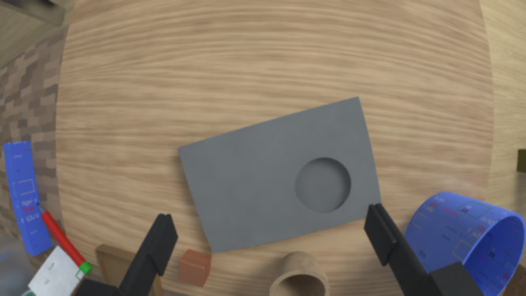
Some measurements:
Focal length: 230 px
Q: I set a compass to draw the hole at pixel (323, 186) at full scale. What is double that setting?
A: 5.3 cm.
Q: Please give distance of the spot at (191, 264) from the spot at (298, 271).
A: 10.9 cm.
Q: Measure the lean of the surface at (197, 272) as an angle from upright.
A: 90°.
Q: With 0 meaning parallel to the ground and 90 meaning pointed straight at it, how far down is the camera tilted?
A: 84°.
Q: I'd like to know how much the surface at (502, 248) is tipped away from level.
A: 88°.
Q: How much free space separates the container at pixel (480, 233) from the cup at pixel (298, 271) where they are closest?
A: 9.4 cm.
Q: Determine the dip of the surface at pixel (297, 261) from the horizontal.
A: 85°.
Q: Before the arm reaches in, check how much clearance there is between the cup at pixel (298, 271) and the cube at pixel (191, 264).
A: 6.7 cm.
